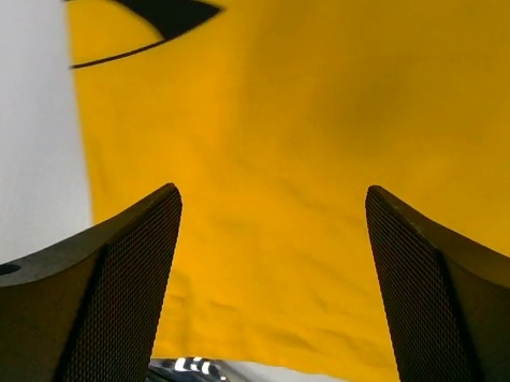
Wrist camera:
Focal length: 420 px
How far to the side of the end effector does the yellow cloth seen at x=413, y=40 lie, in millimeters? 56 mm right
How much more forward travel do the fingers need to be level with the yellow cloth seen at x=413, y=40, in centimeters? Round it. 5 cm
